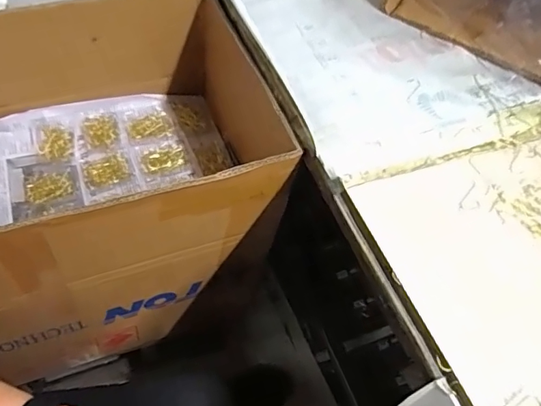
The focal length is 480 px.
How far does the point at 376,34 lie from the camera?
23.90 inches

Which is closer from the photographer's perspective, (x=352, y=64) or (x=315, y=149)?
(x=315, y=149)

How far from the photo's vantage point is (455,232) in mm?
466

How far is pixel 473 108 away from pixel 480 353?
0.926 feet

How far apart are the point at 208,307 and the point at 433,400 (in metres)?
0.490

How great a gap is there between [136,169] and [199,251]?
0.179m

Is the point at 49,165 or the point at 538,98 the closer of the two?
the point at 538,98

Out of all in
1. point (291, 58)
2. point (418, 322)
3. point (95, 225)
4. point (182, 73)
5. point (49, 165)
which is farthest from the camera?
point (182, 73)

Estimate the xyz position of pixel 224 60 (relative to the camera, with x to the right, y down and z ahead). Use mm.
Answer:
(-67, -203, 675)

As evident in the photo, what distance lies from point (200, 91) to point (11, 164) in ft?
1.056

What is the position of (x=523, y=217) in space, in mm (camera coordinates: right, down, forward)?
(236, 14, 483)

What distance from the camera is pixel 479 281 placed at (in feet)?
1.445

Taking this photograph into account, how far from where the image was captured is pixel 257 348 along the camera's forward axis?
3.586 ft

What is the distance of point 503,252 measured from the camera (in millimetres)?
459

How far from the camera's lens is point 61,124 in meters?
0.707

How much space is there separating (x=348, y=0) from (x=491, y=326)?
0.437 m

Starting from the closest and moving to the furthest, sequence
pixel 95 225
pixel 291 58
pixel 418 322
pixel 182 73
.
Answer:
pixel 418 322
pixel 95 225
pixel 291 58
pixel 182 73

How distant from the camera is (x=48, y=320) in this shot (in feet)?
1.968

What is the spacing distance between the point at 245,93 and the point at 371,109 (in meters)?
0.218

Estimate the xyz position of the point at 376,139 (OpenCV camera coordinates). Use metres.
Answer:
(0.109, -0.067, 0.516)

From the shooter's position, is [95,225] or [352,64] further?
[352,64]

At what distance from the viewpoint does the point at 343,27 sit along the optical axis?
0.607 meters

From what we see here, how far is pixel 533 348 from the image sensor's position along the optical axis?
0.410 m
